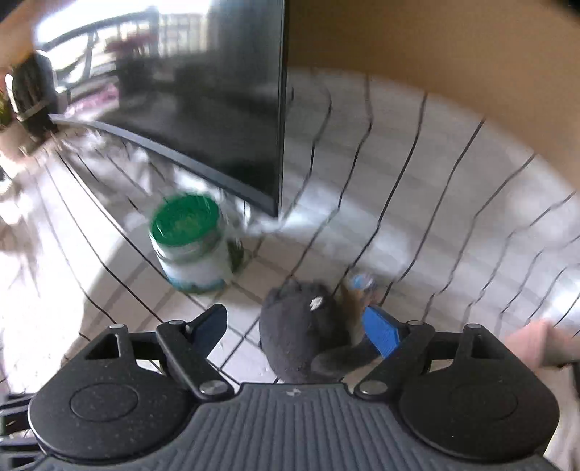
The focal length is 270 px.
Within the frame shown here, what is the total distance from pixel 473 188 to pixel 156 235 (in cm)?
30.9

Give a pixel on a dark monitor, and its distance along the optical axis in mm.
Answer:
(203, 108), 189 mm

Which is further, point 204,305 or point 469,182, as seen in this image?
point 204,305

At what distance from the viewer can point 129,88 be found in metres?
0.227

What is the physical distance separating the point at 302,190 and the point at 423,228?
0.141m

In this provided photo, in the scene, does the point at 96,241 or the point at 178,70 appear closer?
the point at 178,70

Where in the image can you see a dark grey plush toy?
(304, 330)

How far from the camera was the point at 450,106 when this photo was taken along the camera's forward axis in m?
0.192

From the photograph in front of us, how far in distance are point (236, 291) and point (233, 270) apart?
2.4cm

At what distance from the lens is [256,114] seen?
0.549 feet

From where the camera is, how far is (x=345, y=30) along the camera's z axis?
0.197 m

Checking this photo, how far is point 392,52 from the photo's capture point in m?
0.191

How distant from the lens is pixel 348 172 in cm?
27.5

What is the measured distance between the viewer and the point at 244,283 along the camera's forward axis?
0.293 metres

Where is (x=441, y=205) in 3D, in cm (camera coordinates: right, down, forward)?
(15.1, -4.0, 24.8)

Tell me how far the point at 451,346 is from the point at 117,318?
325mm

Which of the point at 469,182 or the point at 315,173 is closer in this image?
the point at 469,182

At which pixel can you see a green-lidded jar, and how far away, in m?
(192,246), 0.238 m

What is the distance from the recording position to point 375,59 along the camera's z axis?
0.204m

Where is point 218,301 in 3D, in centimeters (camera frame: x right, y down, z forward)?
(-8.3, 6.1, 28.1)
